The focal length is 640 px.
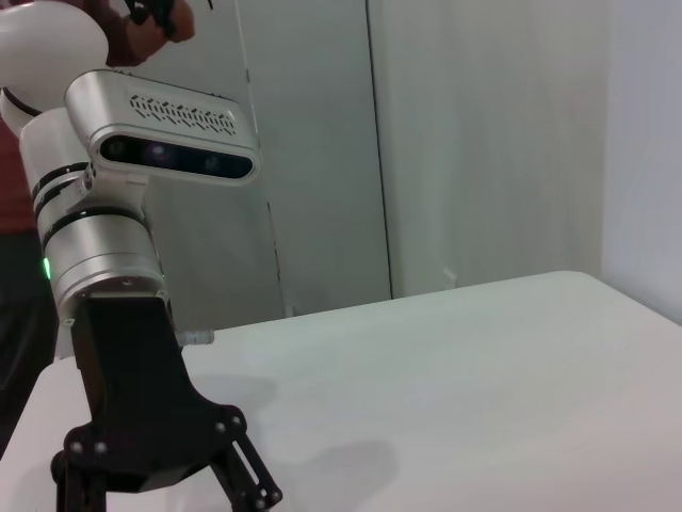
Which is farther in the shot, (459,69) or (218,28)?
(218,28)

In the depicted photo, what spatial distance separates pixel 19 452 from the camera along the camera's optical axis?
505mm

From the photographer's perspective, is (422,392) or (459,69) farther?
(459,69)

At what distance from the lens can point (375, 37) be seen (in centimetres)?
175.5

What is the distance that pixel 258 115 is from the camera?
1.83 m

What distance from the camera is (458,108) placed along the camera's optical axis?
4.296ft

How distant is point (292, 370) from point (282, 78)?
1.37 meters

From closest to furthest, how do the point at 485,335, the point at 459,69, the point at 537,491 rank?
the point at 537,491, the point at 485,335, the point at 459,69

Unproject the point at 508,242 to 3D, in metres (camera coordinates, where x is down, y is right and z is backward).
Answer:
(-0.027, 0.295, -1.186)

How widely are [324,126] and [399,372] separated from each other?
138.6cm

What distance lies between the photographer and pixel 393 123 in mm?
1730

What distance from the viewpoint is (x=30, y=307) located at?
112.5 centimetres

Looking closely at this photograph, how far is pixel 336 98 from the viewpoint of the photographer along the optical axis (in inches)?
72.84

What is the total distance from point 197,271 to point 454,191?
900 mm

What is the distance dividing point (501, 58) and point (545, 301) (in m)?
0.57

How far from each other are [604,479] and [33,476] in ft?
1.32

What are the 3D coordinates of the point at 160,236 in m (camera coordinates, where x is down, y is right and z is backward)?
(-0.063, -0.552, -1.901)

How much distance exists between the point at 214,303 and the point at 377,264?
0.52m

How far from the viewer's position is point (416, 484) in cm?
43.9

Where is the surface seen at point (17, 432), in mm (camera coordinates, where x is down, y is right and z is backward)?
(143, -270, -533)

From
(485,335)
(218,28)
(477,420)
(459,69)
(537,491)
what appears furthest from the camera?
(218,28)

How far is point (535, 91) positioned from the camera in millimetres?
1020

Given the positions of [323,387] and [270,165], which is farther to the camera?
[270,165]
